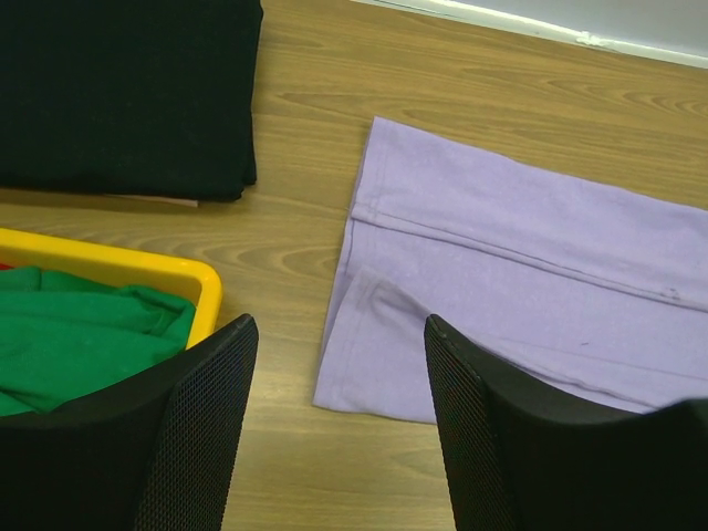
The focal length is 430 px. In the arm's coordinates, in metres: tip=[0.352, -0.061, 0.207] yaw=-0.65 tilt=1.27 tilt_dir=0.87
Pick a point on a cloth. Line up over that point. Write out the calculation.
Cloth: pixel (576, 277)
Where the gripper would land: (310, 392)
Error right in the picture ≈ 0.233 m
Error up in the picture ≈ 0.102 m
Picture right, in the arm's axes = (cos(yaw), sin(yaw)) = (cos(-0.65), sin(-0.65)) = (0.796, -0.605)
Picture up, in the arm's axes = (-sin(yaw), cos(yaw)) = (0.605, 0.796)
Move = error right * picture right + error up * picture up = 0.233 * (0.796, -0.605) + 0.102 * (0.605, 0.796) = (0.247, -0.060) m
Goal = tip + move = (0.352, -0.061) + (0.247, -0.060) = (0.599, -0.121) m
Distance to move = sqrt(0.247^2 + (-0.060)^2) = 0.254 m
Lined up before the move (within 0.02 m)? 0.254 >= 0.02, so no
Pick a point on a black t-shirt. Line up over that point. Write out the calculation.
Black t-shirt: pixel (126, 94)
Where the gripper would land: (310, 392)
Error right in the picture ≈ -0.154 m
Error up in the picture ≈ 0.216 m
Picture right, in the arm's axes = (cos(yaw), sin(yaw)) = (cos(-0.65), sin(-0.65)) = (0.796, -0.605)
Picture up, in the arm's axes = (-sin(yaw), cos(yaw)) = (0.605, 0.796)
Move = error right * picture right + error up * picture up = -0.154 * (0.796, -0.605) + 0.216 * (0.605, 0.796) = (0.008, 0.265) m
Goal = tip + move = (0.352, -0.061) + (0.008, 0.265) = (0.360, 0.204) m
Distance to move = sqrt(0.008^2 + 0.265^2) = 0.265 m
Lined up before the move (within 0.02 m)? 0.265 >= 0.02, so no
